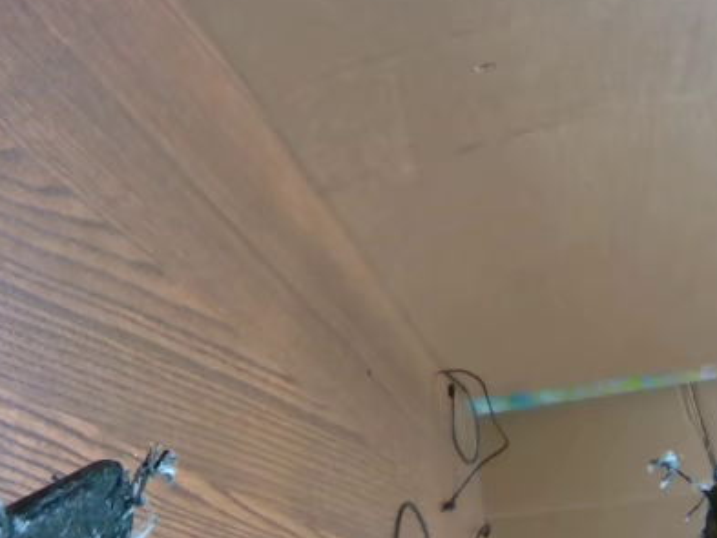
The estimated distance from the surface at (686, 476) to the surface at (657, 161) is 679 millimetres.
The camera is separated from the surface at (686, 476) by 1028 millimetres.
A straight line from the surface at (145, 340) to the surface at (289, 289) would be 210 millimetres long.
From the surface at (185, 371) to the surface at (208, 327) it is 45 millimetres.
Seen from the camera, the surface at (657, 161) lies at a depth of 670 millimetres.
